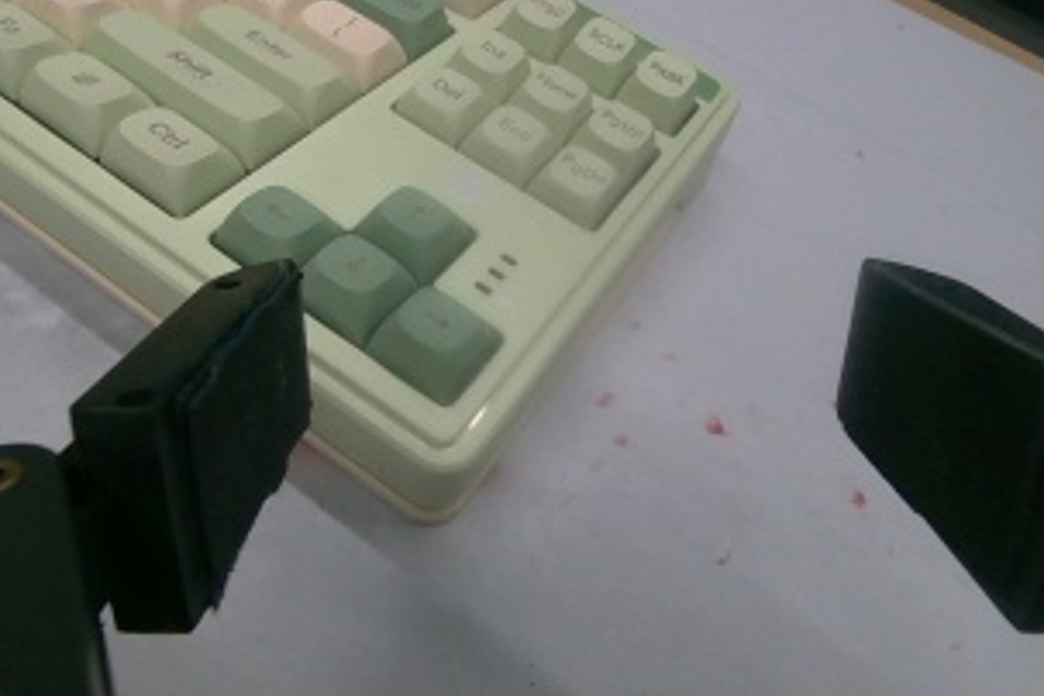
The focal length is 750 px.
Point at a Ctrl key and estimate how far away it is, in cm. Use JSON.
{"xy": [170, 160], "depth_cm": 14.7}
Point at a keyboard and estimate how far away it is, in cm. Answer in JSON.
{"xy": [239, 70], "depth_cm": 17.2}
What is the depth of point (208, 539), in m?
0.070
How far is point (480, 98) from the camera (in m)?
0.181
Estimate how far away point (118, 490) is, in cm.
6.5
